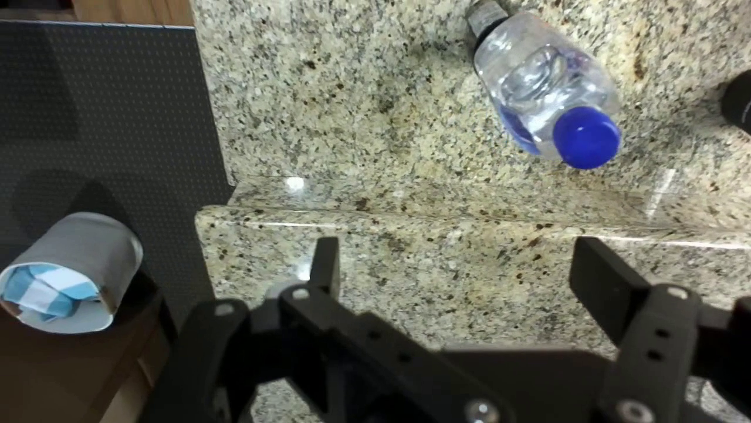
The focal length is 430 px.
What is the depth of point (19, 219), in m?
1.785
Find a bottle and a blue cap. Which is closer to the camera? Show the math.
Bottle: at (548, 84), depth: about 25.4 cm
Blue cap: at (585, 131), depth: about 22.0 cm
Depths: 22.0 < 25.4
Closer: blue cap
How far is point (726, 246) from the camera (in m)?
0.497
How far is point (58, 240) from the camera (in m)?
1.583
